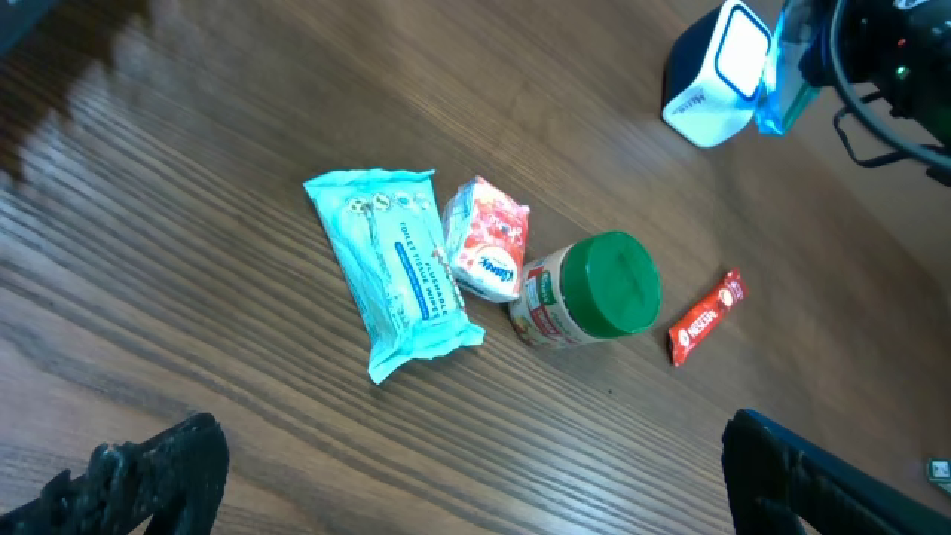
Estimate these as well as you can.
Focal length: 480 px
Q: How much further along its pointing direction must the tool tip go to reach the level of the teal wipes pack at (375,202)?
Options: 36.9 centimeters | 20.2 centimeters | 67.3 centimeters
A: 20.2 centimeters
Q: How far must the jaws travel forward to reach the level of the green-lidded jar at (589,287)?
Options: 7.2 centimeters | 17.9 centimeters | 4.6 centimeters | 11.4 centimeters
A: 17.9 centimeters
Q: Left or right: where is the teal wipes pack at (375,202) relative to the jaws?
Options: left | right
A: left
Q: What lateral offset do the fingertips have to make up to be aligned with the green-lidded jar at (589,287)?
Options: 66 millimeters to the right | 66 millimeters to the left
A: 66 millimeters to the right
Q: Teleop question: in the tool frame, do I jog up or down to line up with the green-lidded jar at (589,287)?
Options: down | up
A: down
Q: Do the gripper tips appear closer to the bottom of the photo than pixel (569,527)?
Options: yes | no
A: no
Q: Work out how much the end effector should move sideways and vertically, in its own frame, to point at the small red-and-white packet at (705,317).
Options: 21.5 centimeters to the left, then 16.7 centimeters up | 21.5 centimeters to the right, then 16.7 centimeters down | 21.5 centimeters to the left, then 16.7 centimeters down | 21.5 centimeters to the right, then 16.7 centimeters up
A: 21.5 centimeters to the right, then 16.7 centimeters down
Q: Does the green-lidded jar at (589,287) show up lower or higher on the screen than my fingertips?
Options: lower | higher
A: higher
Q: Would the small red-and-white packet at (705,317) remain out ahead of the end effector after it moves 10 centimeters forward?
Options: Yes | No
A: Yes
